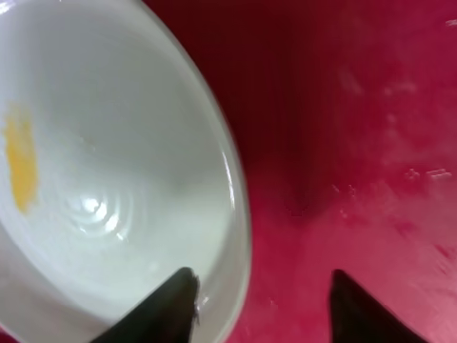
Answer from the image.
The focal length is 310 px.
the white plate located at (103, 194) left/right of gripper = left
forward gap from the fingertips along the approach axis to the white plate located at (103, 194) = 5 centimeters
